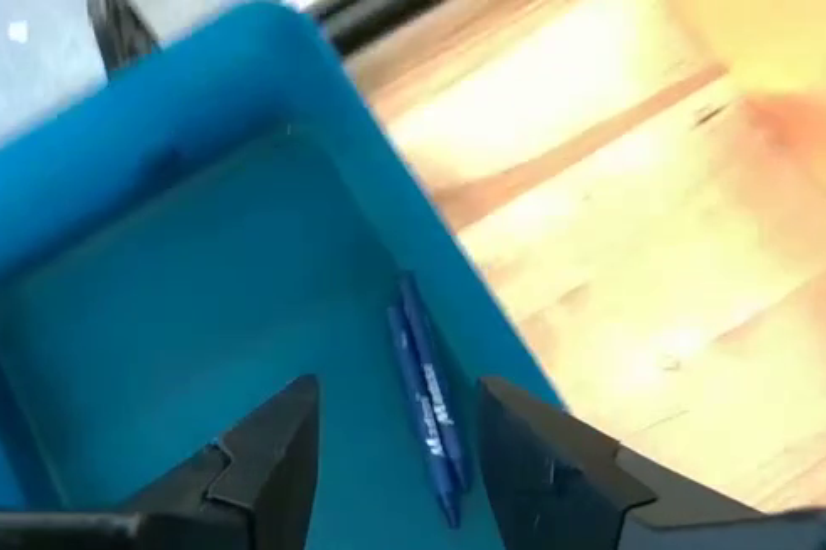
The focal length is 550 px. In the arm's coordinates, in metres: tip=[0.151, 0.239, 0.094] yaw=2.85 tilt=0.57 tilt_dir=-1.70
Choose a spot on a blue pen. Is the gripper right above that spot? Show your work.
Blue pen: at (418, 402)
Going straight down, the gripper lands at: (411, 413)
Error right in the picture ≈ 0.003 m
Error up in the picture ≈ 0.004 m
Picture right, in the arm's axes = (cos(yaw), sin(yaw)) = (cos(2.85), sin(2.85)) = (-0.958, 0.287)
Picture up, in the arm's axes = (-sin(yaw), cos(yaw)) = (-0.287, -0.958)
Move = error right × picture right + error up × picture up = 0.003 × (-0.958, 0.287) + 0.004 × (-0.287, -0.958) = (-0.004, -0.003) m
New position = tip + move = (0.151, 0.239) + (-0.004, -0.003) = (0.147, 0.236) m
Distance to move = √((-0.004)² + (-0.003)²) = 0.005 m
Lined up (within 0.02 m)? 0.005 < 0.02, so yes
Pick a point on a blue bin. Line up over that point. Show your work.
Blue bin: at (145, 268)
Going straight down, the gripper lands at: (411, 413)
Error right in the picture ≈ -0.113 m
Error up in the picture ≈ 0.062 m
Picture right, in the arm's axes = (cos(yaw), sin(yaw)) = (cos(2.85), sin(2.85)) = (-0.958, 0.287)
Picture up, in the arm's axes = (-sin(yaw), cos(yaw)) = (-0.287, -0.958)
Move = error right × picture right + error up × picture up = -0.113 × (-0.958, 0.287) + 0.062 × (-0.287, -0.958) = (0.090, -0.092) m
New position = tip + move = (0.151, 0.239) + (0.090, -0.092) = (0.241, 0.147) m
Distance to move = √(0.090² + (-0.092)²) = 0.129 m
Lined up before moving (within 0.02 m)? 0.129 ≥ 0.02, so no
